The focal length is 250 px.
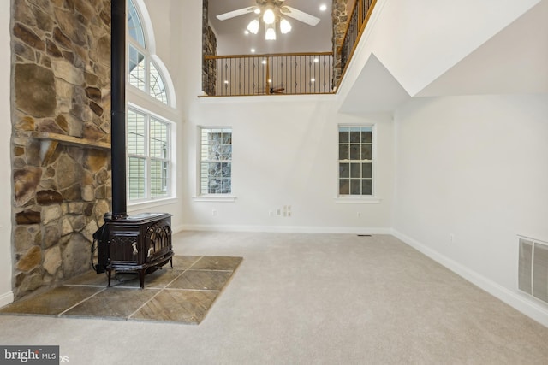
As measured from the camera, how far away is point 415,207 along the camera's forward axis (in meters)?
4.41

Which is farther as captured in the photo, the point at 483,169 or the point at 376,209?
the point at 376,209

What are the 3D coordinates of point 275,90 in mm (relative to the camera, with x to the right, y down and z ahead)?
(40, -2848, 7574)

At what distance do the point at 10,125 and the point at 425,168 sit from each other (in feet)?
17.3

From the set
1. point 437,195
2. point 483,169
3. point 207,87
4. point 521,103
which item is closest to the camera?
point 521,103

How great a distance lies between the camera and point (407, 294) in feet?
8.48

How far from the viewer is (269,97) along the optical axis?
557cm

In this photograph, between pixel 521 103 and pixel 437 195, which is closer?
pixel 521 103

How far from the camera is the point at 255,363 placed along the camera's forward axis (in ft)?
5.28

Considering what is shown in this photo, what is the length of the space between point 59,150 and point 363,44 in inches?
150

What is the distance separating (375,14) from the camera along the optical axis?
8.74ft

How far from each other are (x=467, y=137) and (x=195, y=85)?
5.26m

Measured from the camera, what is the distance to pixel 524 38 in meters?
1.26

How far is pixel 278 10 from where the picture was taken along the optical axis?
3775mm

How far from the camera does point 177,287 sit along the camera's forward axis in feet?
8.85

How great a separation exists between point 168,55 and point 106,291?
178 inches

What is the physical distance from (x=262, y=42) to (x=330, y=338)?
9.17m

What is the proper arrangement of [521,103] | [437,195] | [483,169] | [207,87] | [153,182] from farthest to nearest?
1. [207,87]
2. [153,182]
3. [437,195]
4. [483,169]
5. [521,103]

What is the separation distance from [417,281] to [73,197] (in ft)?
13.7

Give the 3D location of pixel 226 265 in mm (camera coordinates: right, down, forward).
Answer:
(-657, 1148, 3398)

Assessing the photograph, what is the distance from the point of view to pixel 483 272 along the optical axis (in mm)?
2783

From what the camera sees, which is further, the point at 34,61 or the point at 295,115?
the point at 295,115

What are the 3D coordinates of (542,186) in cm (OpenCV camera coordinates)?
(235, 4, 215)
